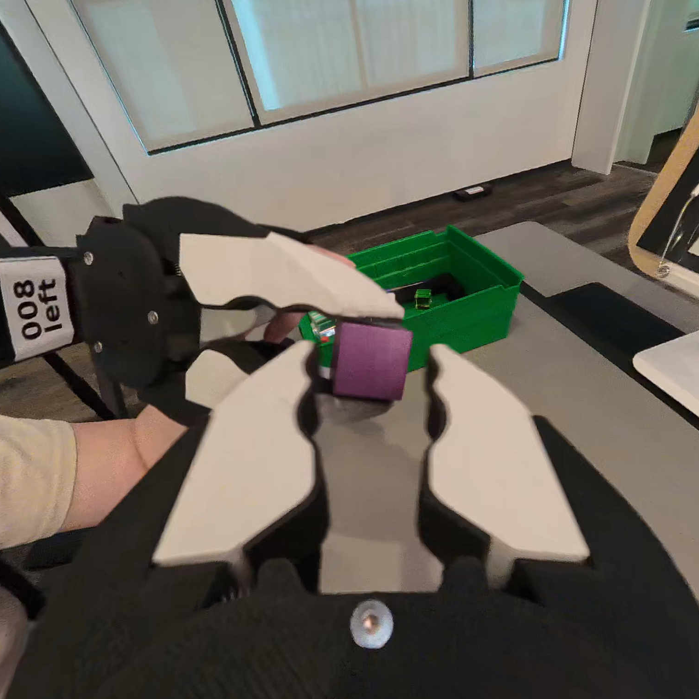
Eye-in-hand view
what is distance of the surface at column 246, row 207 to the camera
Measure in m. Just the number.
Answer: 2.740
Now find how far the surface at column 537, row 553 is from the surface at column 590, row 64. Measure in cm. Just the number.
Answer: 381.2
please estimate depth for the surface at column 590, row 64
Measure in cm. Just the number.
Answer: 269.3
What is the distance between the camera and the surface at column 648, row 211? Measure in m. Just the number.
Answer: 0.383
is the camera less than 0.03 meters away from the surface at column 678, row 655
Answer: nope
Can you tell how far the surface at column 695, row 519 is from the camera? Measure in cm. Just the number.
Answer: 29.8
